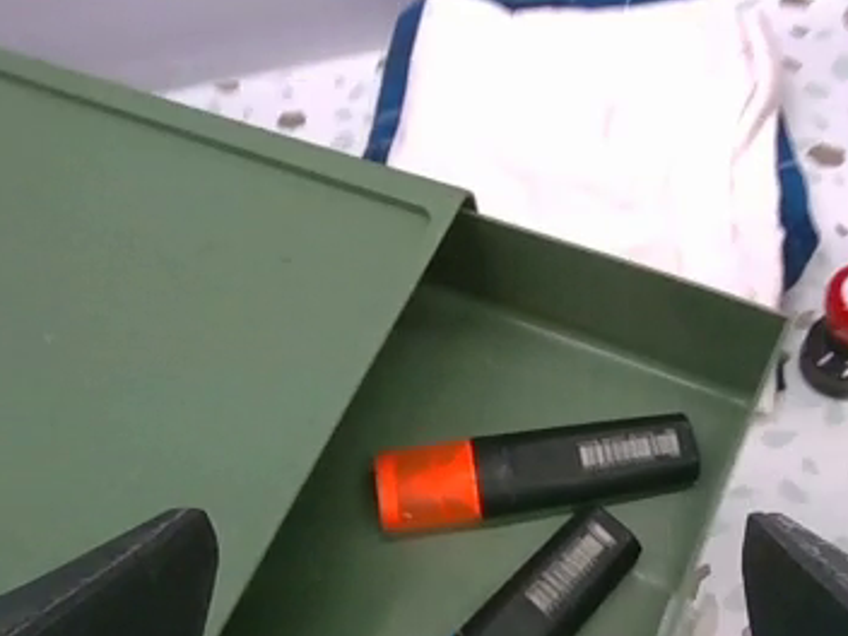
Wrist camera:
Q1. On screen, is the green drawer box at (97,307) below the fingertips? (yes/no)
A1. No.

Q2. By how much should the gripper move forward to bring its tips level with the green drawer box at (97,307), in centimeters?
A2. 12.5

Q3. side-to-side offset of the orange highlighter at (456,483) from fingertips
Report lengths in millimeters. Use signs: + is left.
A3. 14

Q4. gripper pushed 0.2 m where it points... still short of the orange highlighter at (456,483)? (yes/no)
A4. No.

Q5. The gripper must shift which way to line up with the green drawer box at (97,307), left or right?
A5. left

